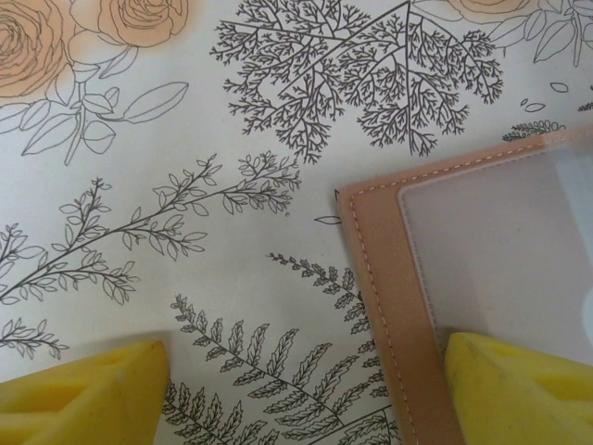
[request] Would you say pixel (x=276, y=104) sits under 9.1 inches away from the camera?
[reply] Yes
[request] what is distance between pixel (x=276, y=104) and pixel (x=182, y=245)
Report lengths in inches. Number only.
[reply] 1.9
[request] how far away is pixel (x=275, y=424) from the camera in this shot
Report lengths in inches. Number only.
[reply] 3.8
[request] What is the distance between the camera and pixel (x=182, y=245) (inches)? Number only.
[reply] 3.9
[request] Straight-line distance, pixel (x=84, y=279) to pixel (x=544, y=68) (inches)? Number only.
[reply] 5.8
